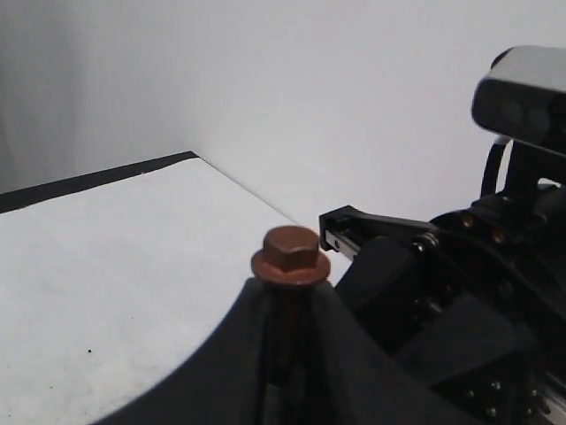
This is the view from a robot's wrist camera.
The depth of the spot at (432, 374) is 0.12 metres.
The depth of the bolt at (291, 255) is 0.11 metres.
The photo places the spot at (116, 229) at a depth of 0.61 metres.
From the lens, the spot at (279, 66) is about 0.75 metres away.
In this image, the depth of the spot at (21, 243) is roughly 0.52 metres.
